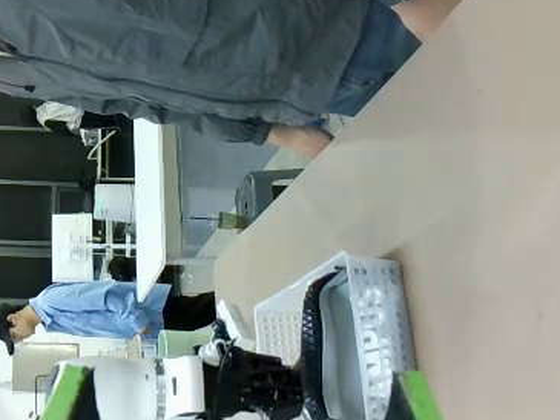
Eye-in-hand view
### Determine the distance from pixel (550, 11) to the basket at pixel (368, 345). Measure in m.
0.357

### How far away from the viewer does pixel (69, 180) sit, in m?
5.348

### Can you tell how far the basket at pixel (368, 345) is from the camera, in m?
0.550

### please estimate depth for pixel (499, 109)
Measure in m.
0.461

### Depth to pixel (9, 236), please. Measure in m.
5.037

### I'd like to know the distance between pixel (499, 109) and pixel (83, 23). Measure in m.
0.450

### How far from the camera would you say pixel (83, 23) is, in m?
0.582

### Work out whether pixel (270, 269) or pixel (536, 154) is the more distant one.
pixel (270, 269)

